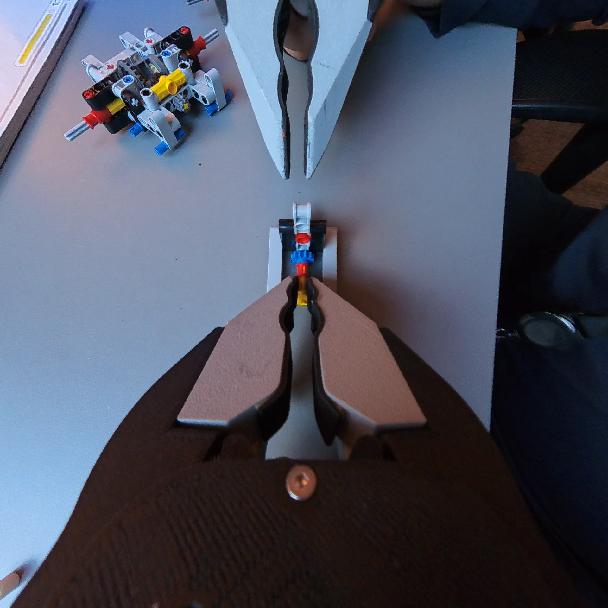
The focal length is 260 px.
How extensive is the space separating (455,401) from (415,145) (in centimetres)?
18.3

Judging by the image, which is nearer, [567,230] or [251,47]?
[251,47]

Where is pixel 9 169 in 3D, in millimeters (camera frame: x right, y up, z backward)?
(-202, 92, -175)

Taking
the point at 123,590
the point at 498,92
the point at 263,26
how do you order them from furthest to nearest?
the point at 498,92, the point at 263,26, the point at 123,590

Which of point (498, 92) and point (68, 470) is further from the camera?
point (498, 92)

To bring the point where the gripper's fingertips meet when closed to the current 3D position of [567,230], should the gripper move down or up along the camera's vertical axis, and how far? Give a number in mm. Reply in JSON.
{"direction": "up", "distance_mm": 60}

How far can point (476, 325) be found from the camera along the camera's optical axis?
0.15 metres

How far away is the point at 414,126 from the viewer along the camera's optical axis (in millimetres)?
186

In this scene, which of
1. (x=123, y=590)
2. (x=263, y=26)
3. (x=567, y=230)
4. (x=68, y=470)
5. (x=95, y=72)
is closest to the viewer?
(x=123, y=590)

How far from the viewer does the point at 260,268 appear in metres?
0.16

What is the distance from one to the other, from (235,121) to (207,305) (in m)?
0.14

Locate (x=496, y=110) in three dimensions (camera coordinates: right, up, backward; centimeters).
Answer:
(14.2, 14.4, -18.9)

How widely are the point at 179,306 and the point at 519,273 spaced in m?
0.27

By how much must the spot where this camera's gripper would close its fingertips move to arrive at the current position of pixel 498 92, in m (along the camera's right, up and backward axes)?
(0.147, 0.145, -0.041)

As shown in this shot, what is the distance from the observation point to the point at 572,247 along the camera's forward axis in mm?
192

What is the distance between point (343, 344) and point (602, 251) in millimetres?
218

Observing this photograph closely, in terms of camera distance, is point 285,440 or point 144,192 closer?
point 285,440

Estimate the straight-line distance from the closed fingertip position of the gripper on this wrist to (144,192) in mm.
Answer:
125

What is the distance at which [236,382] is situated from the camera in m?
0.07

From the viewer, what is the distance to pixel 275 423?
0.07m

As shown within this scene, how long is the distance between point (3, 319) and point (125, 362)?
0.261 ft

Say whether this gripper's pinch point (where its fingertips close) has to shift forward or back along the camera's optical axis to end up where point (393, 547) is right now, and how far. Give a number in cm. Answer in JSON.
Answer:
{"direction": "back", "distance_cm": 11.0}

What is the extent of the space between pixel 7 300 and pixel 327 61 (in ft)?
0.72

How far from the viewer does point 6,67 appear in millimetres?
192

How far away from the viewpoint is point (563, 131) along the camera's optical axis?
1.01 metres

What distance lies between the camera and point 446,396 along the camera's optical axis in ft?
0.23

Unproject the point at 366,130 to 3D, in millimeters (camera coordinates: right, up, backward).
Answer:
(45, 125, -185)
